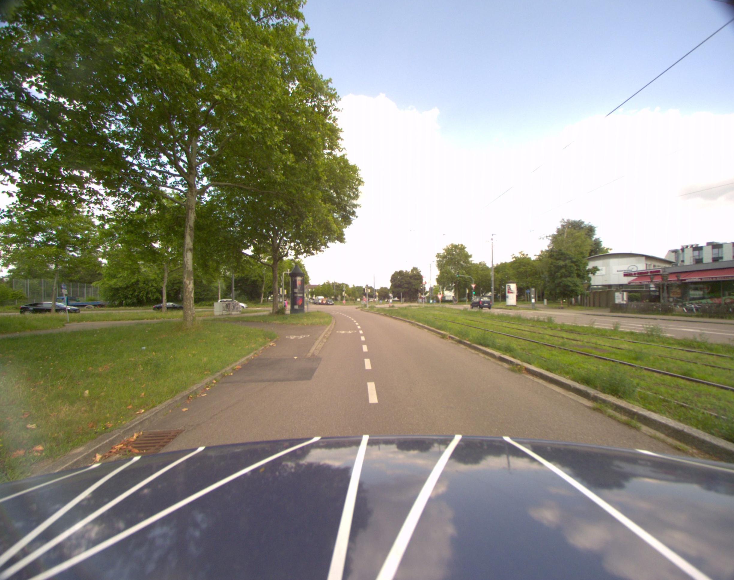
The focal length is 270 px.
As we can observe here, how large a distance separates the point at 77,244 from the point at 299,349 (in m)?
34.4

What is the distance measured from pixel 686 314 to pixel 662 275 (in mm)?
3566

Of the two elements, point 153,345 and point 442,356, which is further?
point 153,345

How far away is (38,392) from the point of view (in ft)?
14.7

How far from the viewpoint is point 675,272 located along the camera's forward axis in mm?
24556

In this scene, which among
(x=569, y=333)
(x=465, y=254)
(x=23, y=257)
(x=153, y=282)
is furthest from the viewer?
(x=465, y=254)

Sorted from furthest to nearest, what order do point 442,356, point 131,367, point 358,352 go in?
point 358,352 → point 442,356 → point 131,367

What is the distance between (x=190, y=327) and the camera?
1073cm

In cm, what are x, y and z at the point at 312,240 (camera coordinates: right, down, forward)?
(-406, -357, 2019)

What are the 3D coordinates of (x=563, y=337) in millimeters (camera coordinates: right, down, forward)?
(7734, 1890, 10744)

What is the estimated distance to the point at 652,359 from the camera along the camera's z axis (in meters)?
6.67

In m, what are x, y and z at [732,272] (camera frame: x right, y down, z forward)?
(27.00, -1.28, 20.34)

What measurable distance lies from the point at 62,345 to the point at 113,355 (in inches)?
150

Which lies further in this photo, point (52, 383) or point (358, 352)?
point (358, 352)

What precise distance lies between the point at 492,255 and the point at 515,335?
3529 centimetres

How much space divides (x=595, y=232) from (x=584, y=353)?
2609 inches

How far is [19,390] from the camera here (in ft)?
14.7

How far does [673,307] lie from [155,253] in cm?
3624

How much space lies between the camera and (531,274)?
66.0m

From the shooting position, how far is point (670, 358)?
7.03m

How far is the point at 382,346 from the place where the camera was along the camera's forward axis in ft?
29.9

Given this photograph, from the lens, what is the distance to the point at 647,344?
885 centimetres

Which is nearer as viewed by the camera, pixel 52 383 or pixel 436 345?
pixel 52 383
